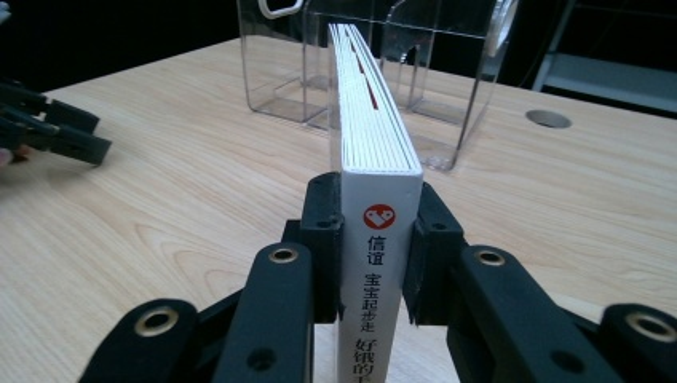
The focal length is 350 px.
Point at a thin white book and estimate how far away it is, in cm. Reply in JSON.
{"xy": [382, 173], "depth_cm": 7.4}
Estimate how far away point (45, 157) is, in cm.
31.9
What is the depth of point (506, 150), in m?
0.345
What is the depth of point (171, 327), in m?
0.056
